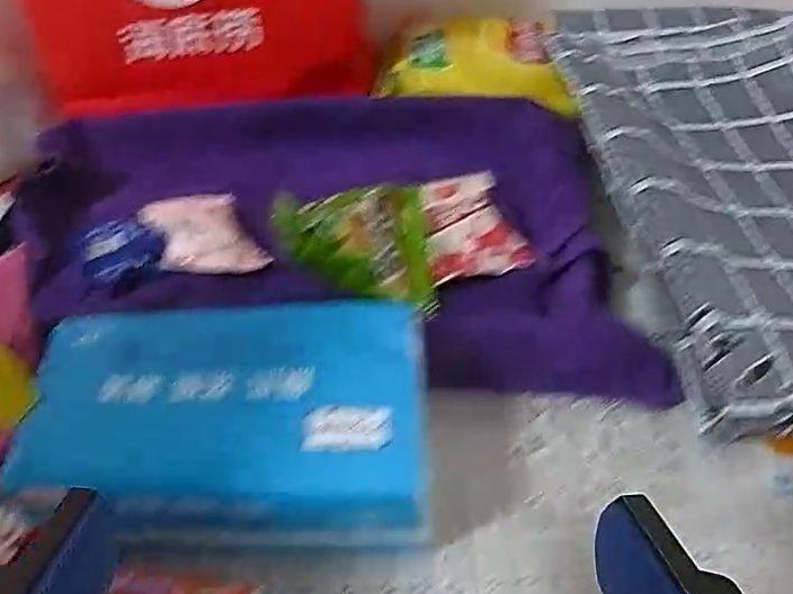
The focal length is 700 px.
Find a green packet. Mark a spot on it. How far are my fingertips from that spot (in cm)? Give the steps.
Where the fingertips would meet: at (360, 505), depth ~ 12.9 cm
Green packet: at (363, 242), depth ~ 32.1 cm
Ahead = object depth - fingertip depth = 32.1 - 12.9 = 19.2 cm
Right of the fingertips ~ 0.3 cm
Down from the fingertips ~ -7.0 cm
Straight-line distance = sqrt(ahead**2 + right**2 + down**2) = sqrt(19.2**2 + 0.3**2 + (-7.0)**2) = 20.4 cm
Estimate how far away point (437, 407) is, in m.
0.300
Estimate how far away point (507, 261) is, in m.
0.344
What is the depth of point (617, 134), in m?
0.343
